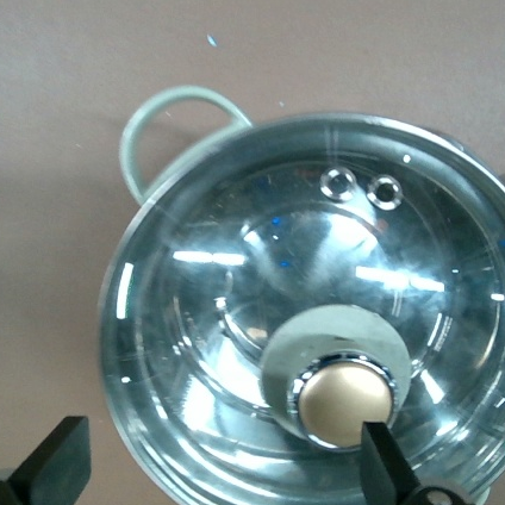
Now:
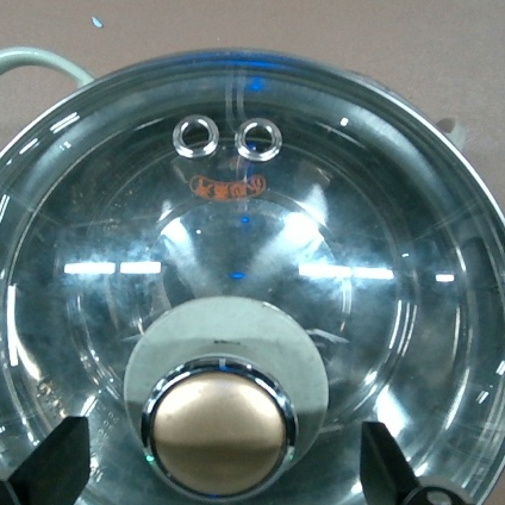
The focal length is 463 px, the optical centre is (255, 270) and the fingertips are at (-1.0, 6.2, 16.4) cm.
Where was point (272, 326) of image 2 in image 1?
[378, 331]
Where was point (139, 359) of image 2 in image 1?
[279, 345]
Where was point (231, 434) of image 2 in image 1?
[357, 406]
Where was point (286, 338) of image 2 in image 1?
[387, 341]
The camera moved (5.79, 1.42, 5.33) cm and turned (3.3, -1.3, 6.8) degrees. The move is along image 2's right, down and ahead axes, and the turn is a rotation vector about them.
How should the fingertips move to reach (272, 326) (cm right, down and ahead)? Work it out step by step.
Same point in image 1: (378, 331)
Lens distortion: small
Corrected for the turn = (378, 331) rotated by (-3.3, 1.3, -6.8) degrees = (398, 343)
Parallax in x = 398 - 272 = 126 px
Pixels from centre = 398 - 255 = 143 px
Depth = (focal length * move right - pixels from centre * move ahead) / parallax = (463 * 5.79 - 143 * 5.33) / 126 = (2680.77 - 762.19) / 126 = 1918.58 / 126 = 15.2 cm
Right of the camera = (x - centre x) * depth / focal length = (272 - 255) * 15.2 / 463 = 0.6 cm
Down from the camera = (y - centre y) * depth / focal length = (326 - 270) * 15.2 / 463 = 1.8 cm
From the fingertips = (right, down, depth) - fingertips = (0.6, 1.8, 15.2) - (-1.0, 6.2, 16.4) = (1.6, -4.4, -1.2) cm
Would the fingertips close on that exact spot? no
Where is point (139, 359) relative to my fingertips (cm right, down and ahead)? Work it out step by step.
Same point in image 1: (279, 345)
Lens distortion: small
Corrected for the turn = (279, 345) rotated by (-3.3, 1.3, -6.8) degrees = (300, 369)
Parallax in x = 300 - 139 = 161 px
Pixels from centre = 300 - 255 = 45 px
Depth = (focal length * move right - pixels from centre * move ahead) / parallax = (463 * 5.79 - 45 * 5.33) / 161 = (2680.77 - 239.85) / 161 = 2440.92 / 161 = 15.2 cm
Right of the camera = (x - centre x) * depth / focal length = (139 - 255) * 15.2 / 463 = -3.8 cm
Down from the camera = (y - centre y) * depth / focal length = (359 - 270) * 15.2 / 463 = 2.9 cm
From the fingertips = (right, down, depth) - fingertips = (-3.8, 2.9, 15.2) - (-1.0, 6.2, 16.4) = (-2.8, -3.3, -1.2) cm
Would the fingertips close on that exact spot? no
